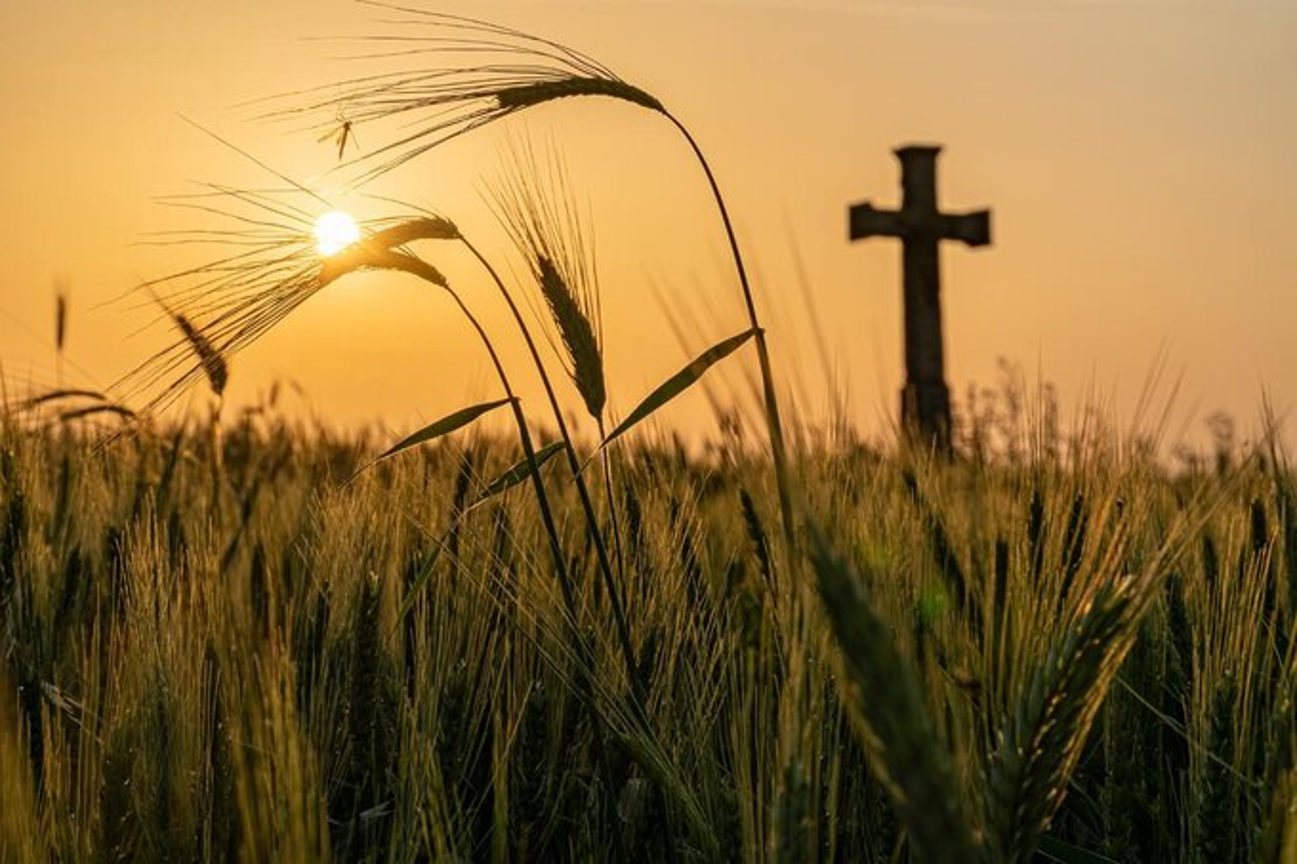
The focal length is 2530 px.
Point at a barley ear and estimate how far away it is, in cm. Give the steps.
Position in the image: (575, 334)
Edges: (546, 256), (601, 414)
Size in the image = √((601 − 546)² + (414 − 256)²) = 167 px
Real size ≈ 8.3 cm
Distance = focal length × real size ÷ size in the image = 2530 × 8.3 ÷ 167 = 125.7 cm
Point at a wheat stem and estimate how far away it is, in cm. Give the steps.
Position in the image: (578, 481)
Edges: (464, 237), (643, 706)
Size in the image = √((643 − 464)² + (706 − 237)²) = 502 px
Real size ≈ 23.6 cm
Distance = focal length × real size ÷ size in the image = 2530 × 23.6 ÷ 502 = 118.9 cm
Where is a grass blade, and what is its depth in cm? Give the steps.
Position in the image: (679, 384)
Edges: (599, 445), (756, 330)
Size in the image = √((756 − 599)² + (445 − 330)²) = 195 px
Real size ≈ 9.1 cm
Distance = focal length × real size ÷ size in the image = 2530 × 9.1 ÷ 195 = 118.1 cm
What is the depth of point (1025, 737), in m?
0.879
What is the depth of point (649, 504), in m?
1.410
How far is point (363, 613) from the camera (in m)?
1.264
